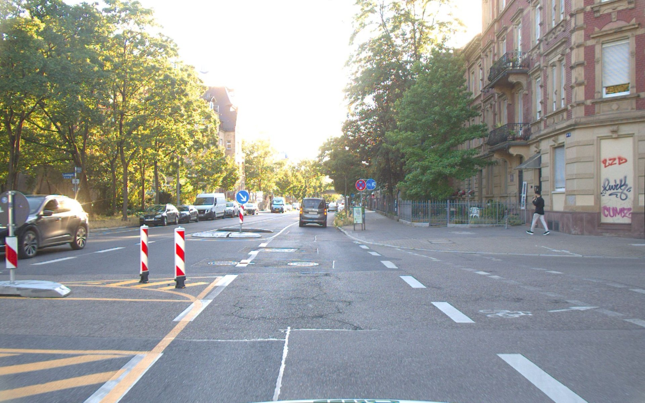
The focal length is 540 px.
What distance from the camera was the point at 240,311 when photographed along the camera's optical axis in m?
7.54

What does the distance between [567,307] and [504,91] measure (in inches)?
1006

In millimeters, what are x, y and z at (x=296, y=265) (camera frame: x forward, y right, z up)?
(13139, -755, -1557)

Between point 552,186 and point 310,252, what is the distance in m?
13.8

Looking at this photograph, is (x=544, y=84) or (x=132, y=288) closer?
(x=132, y=288)

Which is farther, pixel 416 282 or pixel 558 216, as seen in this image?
pixel 558 216

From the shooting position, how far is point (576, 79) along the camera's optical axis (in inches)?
871

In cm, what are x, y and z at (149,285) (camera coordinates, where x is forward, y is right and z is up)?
(989, -325, -151)

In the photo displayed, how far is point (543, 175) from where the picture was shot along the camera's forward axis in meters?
25.9

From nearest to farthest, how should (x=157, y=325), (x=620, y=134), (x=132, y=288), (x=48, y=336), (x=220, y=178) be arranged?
(x=48, y=336), (x=157, y=325), (x=132, y=288), (x=620, y=134), (x=220, y=178)

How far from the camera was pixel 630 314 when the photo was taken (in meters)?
7.46

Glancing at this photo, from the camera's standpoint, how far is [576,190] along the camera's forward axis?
2214cm

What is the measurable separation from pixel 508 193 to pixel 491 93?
274 inches

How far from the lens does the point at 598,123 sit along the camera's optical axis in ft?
70.1

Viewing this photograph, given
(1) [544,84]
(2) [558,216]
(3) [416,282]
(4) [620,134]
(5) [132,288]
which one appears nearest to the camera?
(5) [132,288]

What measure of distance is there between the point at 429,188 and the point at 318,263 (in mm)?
24343

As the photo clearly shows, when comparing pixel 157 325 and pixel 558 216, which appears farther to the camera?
pixel 558 216

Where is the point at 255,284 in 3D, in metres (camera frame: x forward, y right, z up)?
(10.05, -1.34, -1.53)

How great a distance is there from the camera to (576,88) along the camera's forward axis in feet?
72.5

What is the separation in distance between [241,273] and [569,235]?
48.1 feet

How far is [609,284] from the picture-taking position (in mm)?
9823

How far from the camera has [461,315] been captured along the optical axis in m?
7.39

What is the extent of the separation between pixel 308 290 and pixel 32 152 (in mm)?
37271
